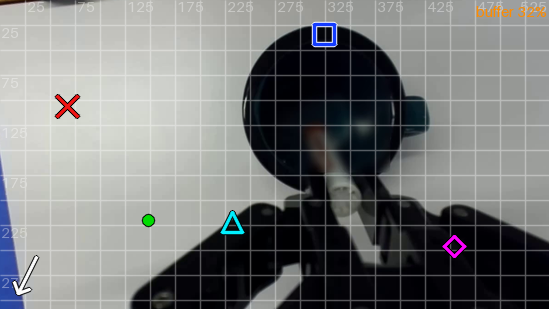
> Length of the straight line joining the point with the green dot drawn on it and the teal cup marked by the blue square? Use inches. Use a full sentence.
The distance from the point with the green dot drawn on it to the teal cup marked by the blue square is 7.8 inches.
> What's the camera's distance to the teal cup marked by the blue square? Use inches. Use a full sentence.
The teal cup marked by the blue square is at a depth of 7.7 inches.
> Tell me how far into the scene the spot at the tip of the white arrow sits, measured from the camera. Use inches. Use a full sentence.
Measured from the camera, the spot at the tip of the white arrow is 10.4 inches away.
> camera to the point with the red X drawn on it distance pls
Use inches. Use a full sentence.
The distance from the camera to the point with the red X drawn on it comes out to 10.7 inches.
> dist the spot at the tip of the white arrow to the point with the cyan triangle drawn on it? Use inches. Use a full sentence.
The spot at the tip of the white arrow and the point with the cyan triangle drawn on it are 10.0 inches apart.
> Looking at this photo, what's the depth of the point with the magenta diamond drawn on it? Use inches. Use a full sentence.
In this image, the depth of the point with the magenta diamond drawn on it is roughly 3.8 inches.
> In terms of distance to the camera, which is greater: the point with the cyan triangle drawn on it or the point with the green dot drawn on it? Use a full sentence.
Measured from the camera, the farther of the point with the cyan triangle drawn on it and the point with the green dot drawn on it is the point with the green dot drawn on it.
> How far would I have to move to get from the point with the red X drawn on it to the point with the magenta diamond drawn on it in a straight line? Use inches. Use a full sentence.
A string stretched from the point with the red X drawn on it to the point with the magenta diamond drawn on it would measure 11.4 inches.
